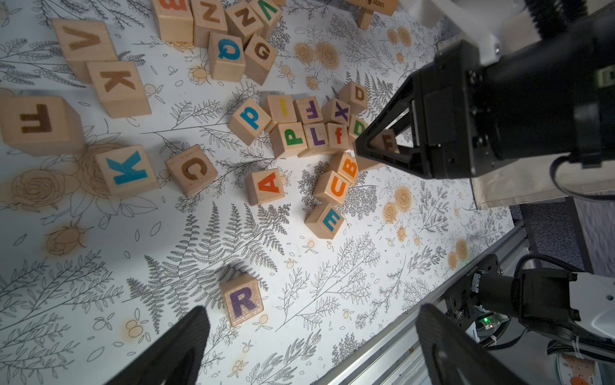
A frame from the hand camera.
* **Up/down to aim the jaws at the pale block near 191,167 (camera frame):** Up.
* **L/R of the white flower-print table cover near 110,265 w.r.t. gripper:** Left.
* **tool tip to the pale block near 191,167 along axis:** 0.110m.
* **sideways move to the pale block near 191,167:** Left: 0.101m.
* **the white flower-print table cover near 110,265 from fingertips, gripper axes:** Left: 0.160m / down: 0.039m / forward: 0.066m.
